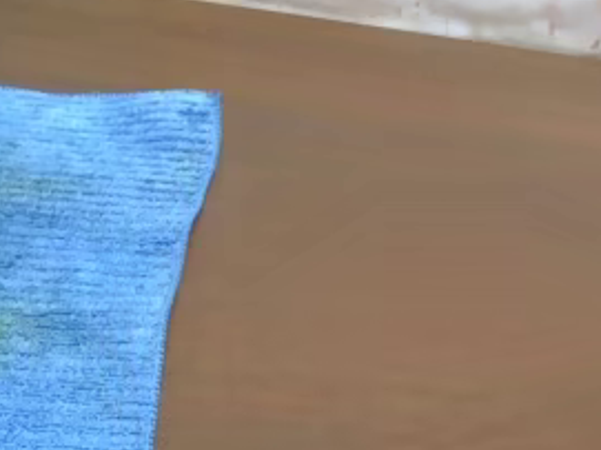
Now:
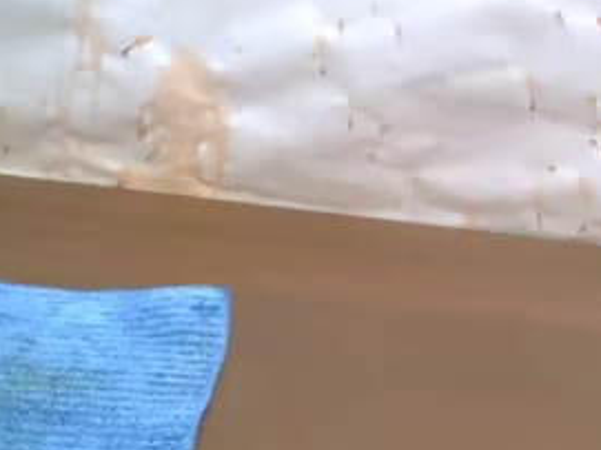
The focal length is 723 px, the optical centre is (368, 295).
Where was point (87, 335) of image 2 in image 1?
[71, 139]
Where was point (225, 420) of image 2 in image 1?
[217, 227]
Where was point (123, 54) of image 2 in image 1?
out of view
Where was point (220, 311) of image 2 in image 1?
[210, 117]
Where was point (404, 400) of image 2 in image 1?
[402, 212]
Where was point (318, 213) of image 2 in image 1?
[315, 20]
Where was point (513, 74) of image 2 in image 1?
out of view
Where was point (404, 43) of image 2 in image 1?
out of view
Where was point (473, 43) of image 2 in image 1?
out of view
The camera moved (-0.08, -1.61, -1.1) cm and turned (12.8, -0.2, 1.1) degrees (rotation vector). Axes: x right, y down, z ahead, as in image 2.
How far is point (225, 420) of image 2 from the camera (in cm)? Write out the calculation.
Same point in image 1: (217, 227)
Lens distortion: small
With the camera's turn undone = (217, 227) rotated by (-12.8, 0.2, -1.1) degrees = (219, 392)
Disparity in y = 392 - 420 = -28 px
Pixels from centre = 392 - 295 = 97 px
Depth = (focal length * move down - pixels from centre * move ahead) / disparity = (723 * (-1.61) - 97 * (-1.1)) / (-28) = (-1164.03 - (-106.7)) / (-28) = -1057.33 / (-28) = 37.8 cm
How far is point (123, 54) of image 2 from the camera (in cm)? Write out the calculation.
Same point in image 1: out of view, so can't triangulate
Depth ≈ 58.1 cm
